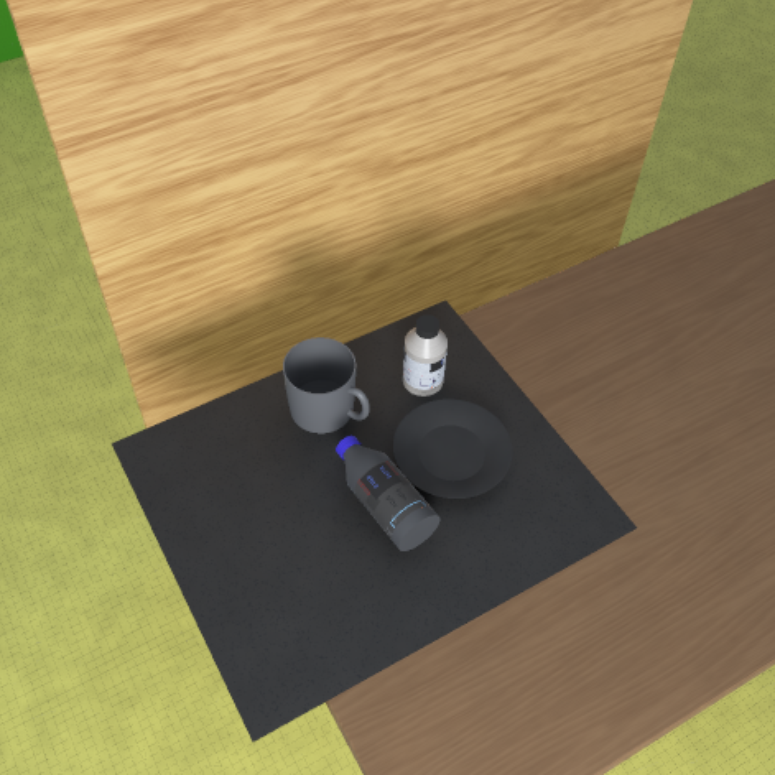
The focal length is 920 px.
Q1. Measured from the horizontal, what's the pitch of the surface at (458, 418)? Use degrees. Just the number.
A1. 23

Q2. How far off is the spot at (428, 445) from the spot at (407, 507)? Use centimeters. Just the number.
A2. 14.1

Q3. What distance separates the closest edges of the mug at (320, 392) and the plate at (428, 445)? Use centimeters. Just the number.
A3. 4.2

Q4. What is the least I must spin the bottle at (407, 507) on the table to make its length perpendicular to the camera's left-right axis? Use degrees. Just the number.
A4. 38

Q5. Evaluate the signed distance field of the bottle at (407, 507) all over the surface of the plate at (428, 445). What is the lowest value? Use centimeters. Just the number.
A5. 1.0

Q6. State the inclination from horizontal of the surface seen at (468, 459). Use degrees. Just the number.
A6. 0

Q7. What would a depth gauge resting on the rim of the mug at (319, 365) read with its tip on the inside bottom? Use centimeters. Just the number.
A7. 8.3

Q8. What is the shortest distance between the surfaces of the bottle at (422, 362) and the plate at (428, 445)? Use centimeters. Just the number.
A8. 2.1

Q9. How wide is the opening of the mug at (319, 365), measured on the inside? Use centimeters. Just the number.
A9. 8.9

